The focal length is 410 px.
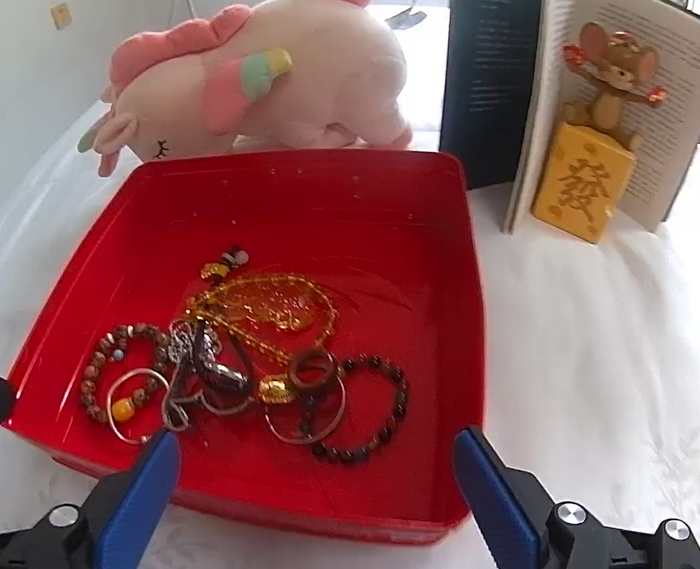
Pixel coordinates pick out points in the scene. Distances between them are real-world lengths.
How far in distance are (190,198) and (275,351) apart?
0.524ft

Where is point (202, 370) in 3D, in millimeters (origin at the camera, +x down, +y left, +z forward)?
(46, 80, 210)

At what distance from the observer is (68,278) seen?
0.733 feet

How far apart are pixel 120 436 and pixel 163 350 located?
2.52 inches

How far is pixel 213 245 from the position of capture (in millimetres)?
318

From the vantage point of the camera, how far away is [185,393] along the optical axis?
223 millimetres

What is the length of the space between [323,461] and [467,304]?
0.368 feet

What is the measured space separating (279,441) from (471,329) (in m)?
0.119

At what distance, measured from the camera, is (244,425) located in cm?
21.8

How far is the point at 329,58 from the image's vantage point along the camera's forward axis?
0.305 metres

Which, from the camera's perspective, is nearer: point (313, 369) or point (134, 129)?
point (313, 369)

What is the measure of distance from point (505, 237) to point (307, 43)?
0.730ft

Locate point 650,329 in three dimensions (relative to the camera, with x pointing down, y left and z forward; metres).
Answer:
(0.027, -0.224, 0.243)

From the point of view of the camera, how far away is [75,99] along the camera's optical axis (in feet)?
3.630

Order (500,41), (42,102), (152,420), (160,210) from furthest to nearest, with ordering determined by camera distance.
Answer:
(42,102)
(160,210)
(500,41)
(152,420)

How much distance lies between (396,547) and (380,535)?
34 millimetres

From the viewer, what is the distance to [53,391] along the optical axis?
0.208 metres

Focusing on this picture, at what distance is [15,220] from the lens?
395 millimetres

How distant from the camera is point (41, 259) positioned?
336 mm

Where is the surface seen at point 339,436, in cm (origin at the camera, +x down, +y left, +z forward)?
(8.3, 0.5, 21.2)

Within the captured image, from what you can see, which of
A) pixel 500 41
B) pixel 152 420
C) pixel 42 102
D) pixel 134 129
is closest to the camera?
pixel 152 420

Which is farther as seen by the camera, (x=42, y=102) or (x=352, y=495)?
(x=42, y=102)

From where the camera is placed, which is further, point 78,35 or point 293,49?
point 78,35
